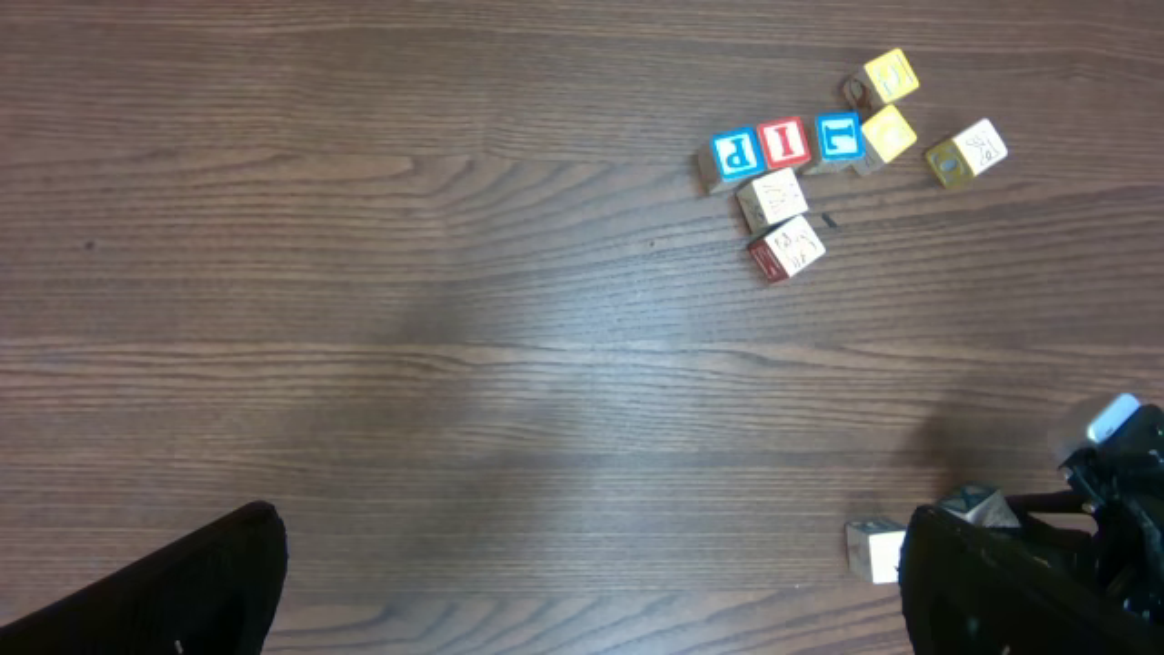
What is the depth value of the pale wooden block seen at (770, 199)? roughly 37.6 centimetres
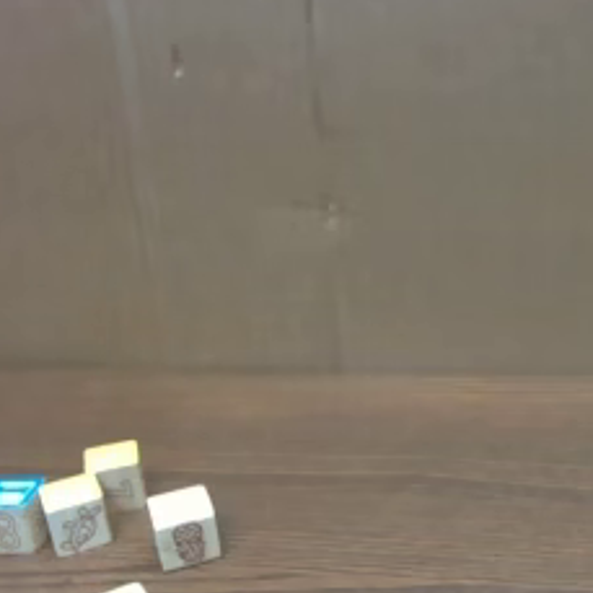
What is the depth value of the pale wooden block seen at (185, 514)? roughly 42.9 centimetres
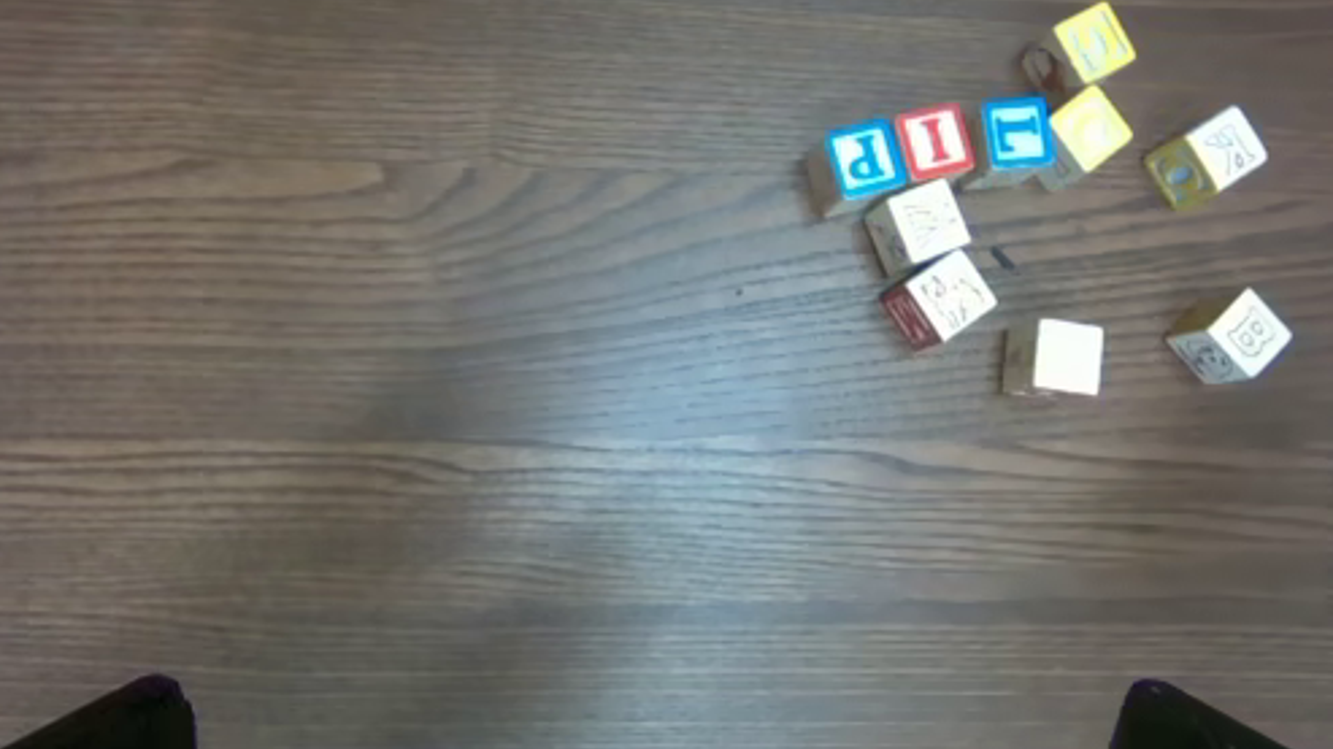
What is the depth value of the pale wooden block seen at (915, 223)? roughly 37.7 centimetres
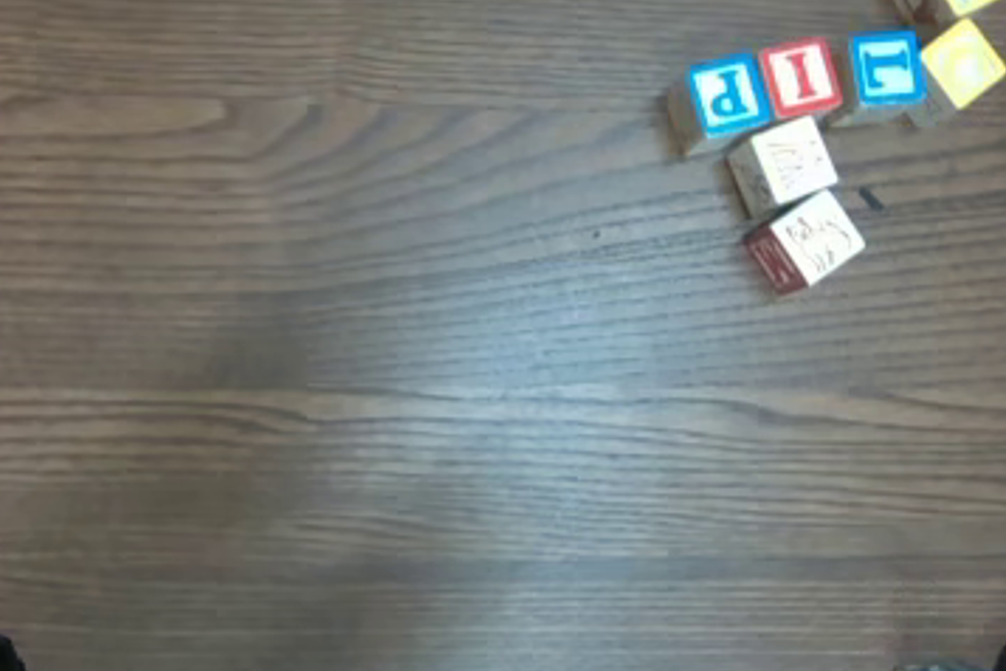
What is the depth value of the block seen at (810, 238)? roughly 37.5 centimetres
